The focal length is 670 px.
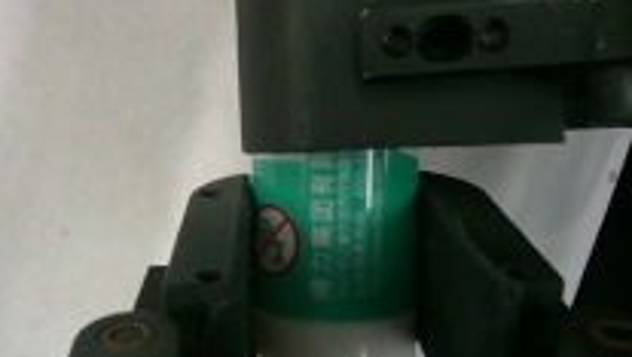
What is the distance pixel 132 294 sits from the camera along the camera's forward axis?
0.553ft

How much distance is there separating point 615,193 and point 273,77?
0.493 feet

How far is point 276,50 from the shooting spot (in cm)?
7.4

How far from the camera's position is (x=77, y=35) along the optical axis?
154mm

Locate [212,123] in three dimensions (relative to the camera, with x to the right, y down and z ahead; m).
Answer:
(-0.026, -0.014, 0.165)

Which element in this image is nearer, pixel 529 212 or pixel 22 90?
pixel 22 90

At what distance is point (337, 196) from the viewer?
0.080m

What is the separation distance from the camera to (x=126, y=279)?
0.549ft

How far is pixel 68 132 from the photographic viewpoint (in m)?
0.158

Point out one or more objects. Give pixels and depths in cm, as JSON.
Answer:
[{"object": "green-and-white glue stick", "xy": [334, 276], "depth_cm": 8.2}]

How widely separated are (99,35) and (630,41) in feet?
0.417

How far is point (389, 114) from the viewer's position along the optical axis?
0.070m

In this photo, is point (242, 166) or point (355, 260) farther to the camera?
point (242, 166)

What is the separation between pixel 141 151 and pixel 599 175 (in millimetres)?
126

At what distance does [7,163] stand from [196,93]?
49mm

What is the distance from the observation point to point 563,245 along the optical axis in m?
0.192

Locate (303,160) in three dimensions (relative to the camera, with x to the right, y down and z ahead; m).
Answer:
(-0.002, -0.002, 0.080)

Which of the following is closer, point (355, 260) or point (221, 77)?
point (355, 260)
